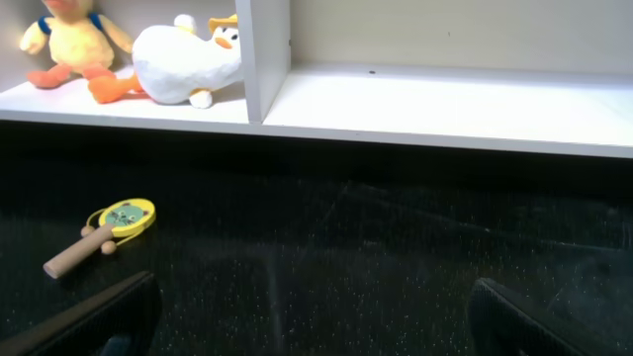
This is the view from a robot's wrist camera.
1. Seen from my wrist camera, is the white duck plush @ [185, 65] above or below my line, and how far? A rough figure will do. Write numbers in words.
Twenty-five millimetres up.
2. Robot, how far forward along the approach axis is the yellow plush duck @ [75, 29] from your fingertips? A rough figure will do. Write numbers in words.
Three hundred thirty-four millimetres.
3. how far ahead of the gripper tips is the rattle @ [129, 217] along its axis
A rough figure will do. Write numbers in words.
One hundred eighty-seven millimetres.
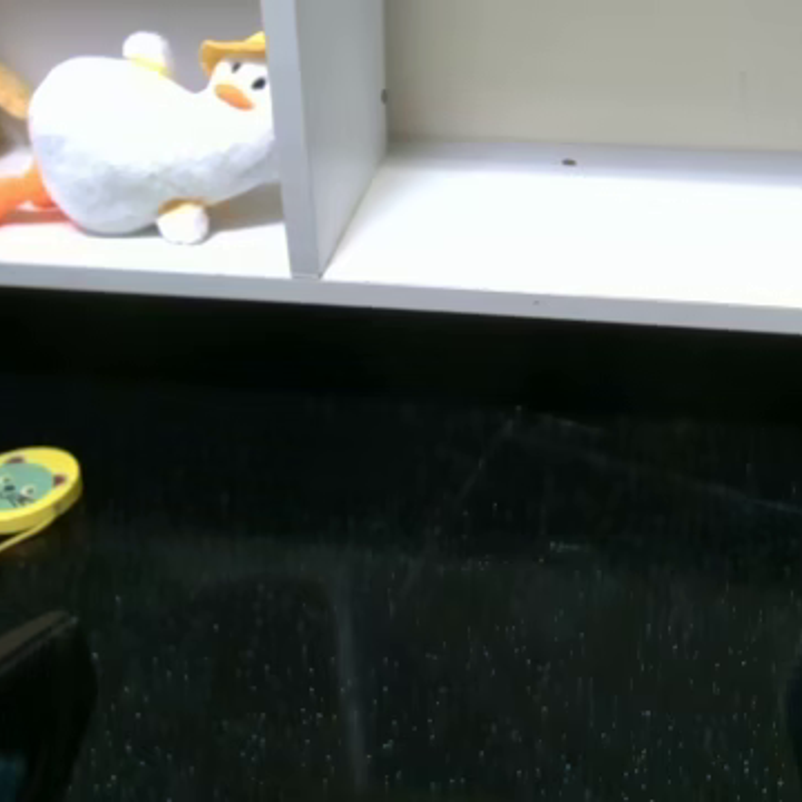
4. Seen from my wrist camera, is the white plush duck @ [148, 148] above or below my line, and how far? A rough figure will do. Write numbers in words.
Twenty-five millimetres up.
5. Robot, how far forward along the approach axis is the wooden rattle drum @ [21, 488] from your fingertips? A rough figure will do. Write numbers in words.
One hundred eighty-seven millimetres.
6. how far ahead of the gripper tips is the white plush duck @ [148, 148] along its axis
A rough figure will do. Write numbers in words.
Two hundred forty-seven millimetres.
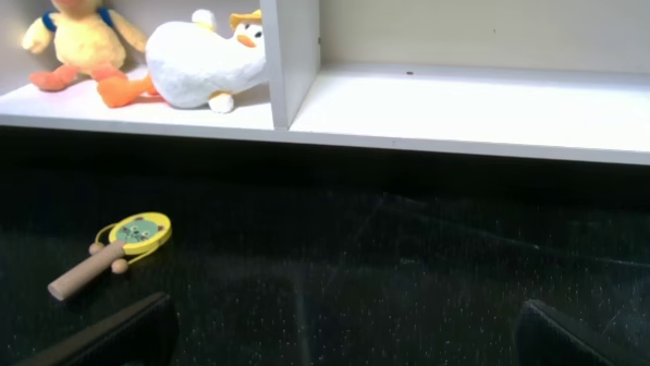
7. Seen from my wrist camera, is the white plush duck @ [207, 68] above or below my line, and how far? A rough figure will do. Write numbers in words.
Twenty-three millimetres up.
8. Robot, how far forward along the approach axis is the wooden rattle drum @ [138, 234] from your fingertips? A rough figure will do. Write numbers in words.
One hundred eighty-four millimetres.
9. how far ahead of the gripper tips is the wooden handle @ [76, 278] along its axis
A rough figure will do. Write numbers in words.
One hundred thirty-one millimetres.
